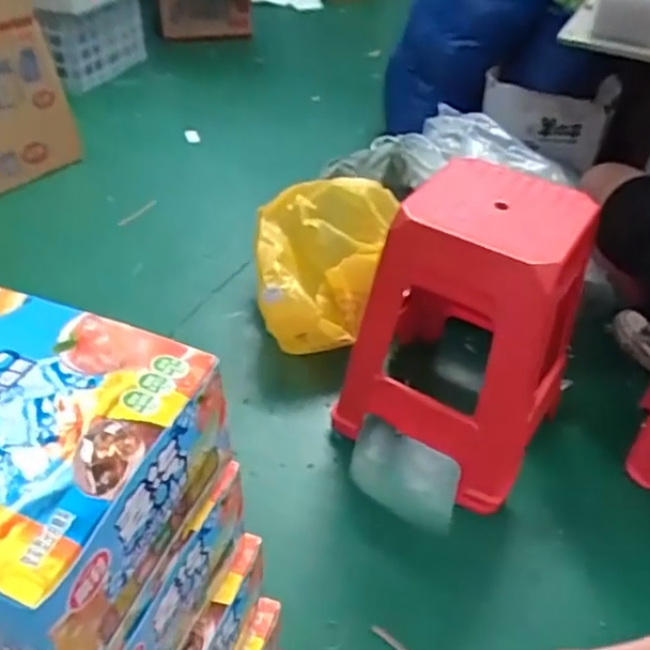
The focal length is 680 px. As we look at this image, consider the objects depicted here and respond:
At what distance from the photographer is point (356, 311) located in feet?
4.694

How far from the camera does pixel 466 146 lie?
173.6 cm

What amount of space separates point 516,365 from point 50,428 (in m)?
0.897

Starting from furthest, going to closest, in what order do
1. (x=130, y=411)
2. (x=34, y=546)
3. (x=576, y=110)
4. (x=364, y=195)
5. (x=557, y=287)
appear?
(x=576, y=110) → (x=364, y=195) → (x=557, y=287) → (x=130, y=411) → (x=34, y=546)

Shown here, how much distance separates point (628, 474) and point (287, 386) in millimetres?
704

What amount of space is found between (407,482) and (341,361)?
0.325 meters

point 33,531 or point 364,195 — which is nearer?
point 33,531

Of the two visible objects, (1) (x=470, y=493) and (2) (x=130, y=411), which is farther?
(1) (x=470, y=493)

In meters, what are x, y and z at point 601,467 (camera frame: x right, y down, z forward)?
(0.546, 0.282, 1.337)

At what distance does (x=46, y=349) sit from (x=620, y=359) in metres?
1.437

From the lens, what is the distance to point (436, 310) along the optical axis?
4.796 ft

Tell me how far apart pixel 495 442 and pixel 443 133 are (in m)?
0.951

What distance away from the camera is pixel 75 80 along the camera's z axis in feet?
8.551

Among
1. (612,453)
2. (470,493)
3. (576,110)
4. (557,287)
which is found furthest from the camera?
(576,110)

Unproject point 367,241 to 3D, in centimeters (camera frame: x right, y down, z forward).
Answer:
(9.2, -18.4, 148.0)

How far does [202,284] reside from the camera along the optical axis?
1890 millimetres

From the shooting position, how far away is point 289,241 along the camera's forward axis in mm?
1542

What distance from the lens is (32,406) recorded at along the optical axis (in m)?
0.326

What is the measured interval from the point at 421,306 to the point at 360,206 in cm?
26.1

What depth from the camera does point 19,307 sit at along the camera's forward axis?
15.24 inches

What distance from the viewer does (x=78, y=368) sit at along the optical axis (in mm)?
350

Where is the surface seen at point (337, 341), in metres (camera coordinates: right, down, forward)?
(0.026, 0.035, 1.421)

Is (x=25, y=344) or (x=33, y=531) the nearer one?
(x=33, y=531)
